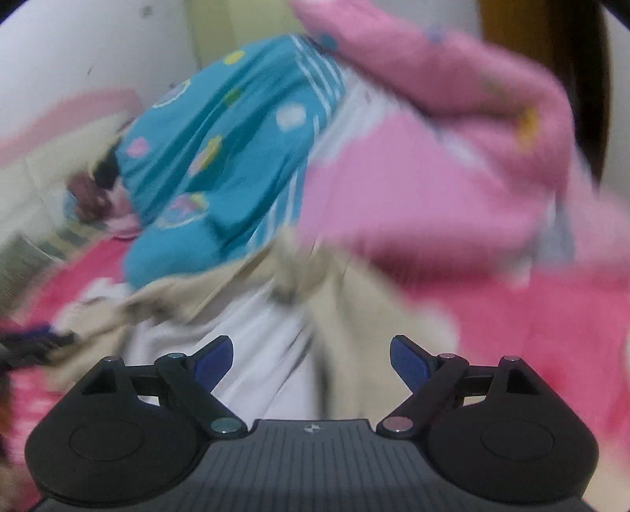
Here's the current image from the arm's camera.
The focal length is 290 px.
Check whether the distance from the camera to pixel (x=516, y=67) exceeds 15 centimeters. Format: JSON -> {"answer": true}
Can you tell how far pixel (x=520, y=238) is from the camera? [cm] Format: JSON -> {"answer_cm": 39.1}
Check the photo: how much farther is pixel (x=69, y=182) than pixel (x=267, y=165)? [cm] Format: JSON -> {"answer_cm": 37.5}
